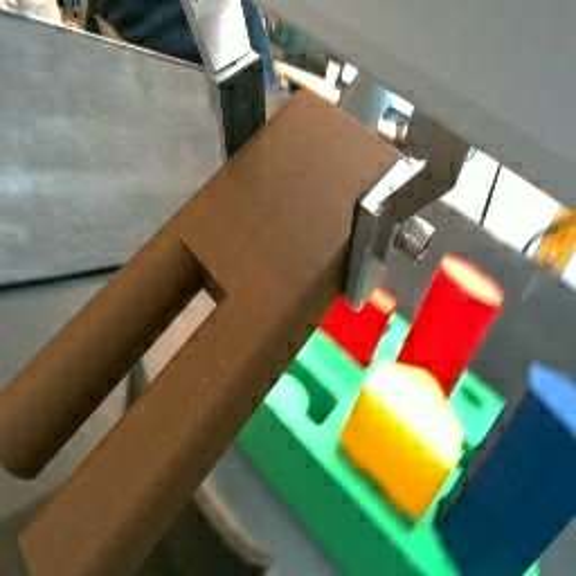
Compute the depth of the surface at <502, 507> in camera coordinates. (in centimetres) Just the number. 19.6
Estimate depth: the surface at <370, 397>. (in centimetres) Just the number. 22.4
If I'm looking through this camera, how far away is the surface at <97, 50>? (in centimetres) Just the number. 40.5
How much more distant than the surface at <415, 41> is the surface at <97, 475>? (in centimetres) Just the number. 2.9
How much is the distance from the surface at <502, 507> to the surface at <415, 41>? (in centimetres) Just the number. 20.7
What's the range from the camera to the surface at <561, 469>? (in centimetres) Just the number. 17.6
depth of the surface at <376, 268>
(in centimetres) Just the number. 12.7
